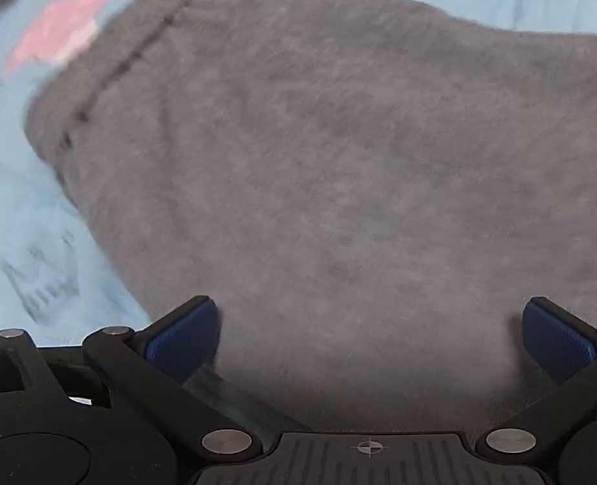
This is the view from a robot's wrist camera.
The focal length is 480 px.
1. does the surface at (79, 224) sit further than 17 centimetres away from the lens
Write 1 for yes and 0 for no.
1
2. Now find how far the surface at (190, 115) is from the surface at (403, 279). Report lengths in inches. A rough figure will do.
~5 inches
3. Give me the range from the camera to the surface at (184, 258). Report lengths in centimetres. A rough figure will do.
~19 centimetres
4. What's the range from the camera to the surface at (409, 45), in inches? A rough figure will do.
~9 inches
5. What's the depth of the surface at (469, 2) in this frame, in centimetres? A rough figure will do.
~28 centimetres
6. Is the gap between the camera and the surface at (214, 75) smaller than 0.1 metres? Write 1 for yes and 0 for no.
0
